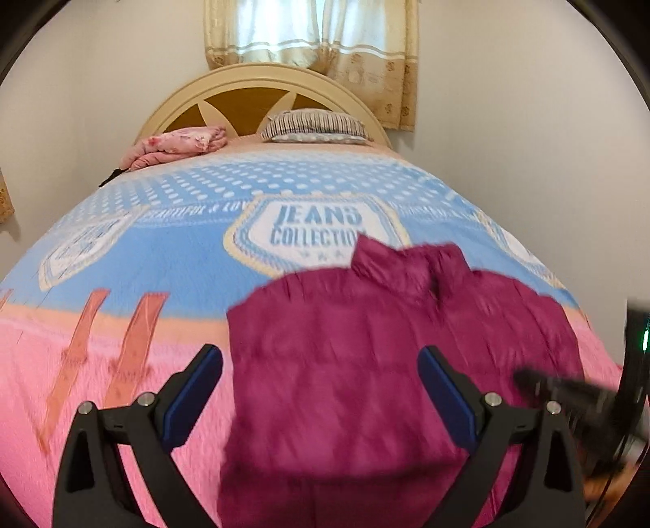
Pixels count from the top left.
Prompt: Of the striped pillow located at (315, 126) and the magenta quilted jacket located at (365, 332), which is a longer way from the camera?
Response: the striped pillow

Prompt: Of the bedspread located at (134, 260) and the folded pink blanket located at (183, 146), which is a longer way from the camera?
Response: the folded pink blanket

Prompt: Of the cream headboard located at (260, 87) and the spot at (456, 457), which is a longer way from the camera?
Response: the cream headboard located at (260, 87)

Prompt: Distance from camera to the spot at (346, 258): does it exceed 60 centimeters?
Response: no

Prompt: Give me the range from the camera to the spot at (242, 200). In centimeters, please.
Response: 52.5 centimeters

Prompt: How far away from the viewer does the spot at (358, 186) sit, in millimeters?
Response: 630 millimeters

